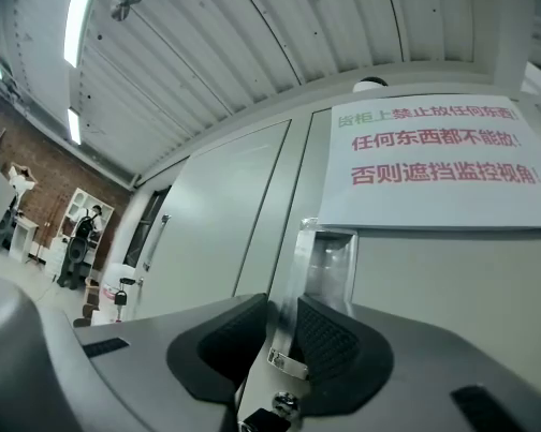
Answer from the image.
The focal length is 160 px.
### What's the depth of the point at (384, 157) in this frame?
9.7cm.

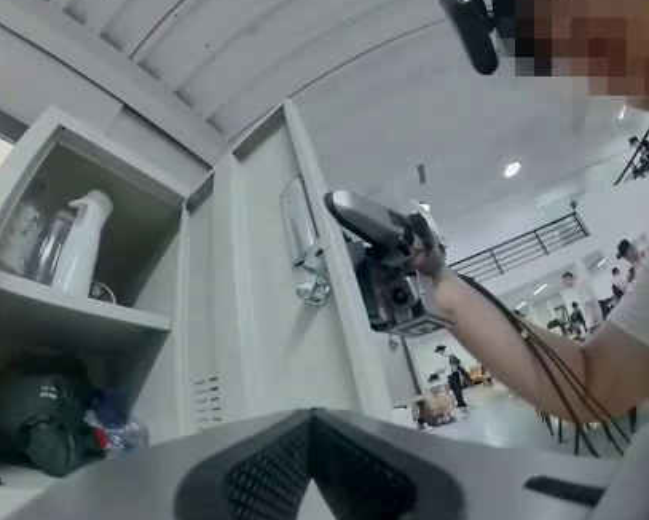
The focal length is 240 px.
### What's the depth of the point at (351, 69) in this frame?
117.3cm.

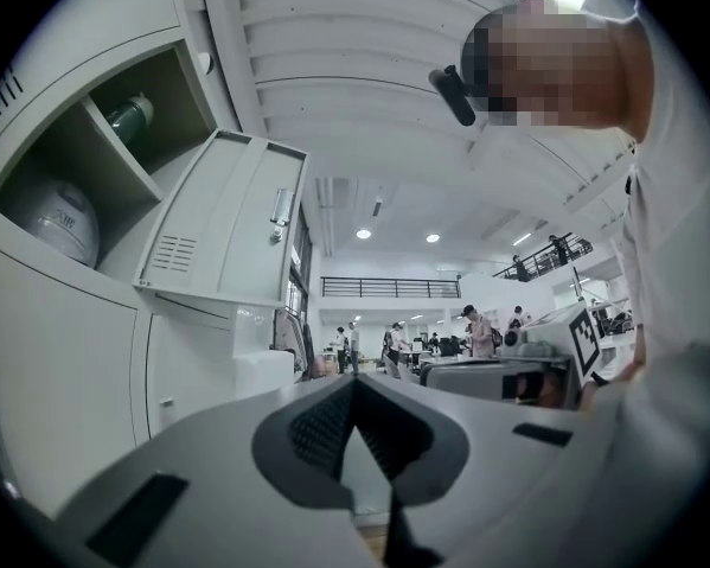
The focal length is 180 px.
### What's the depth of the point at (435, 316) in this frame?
600.2cm.

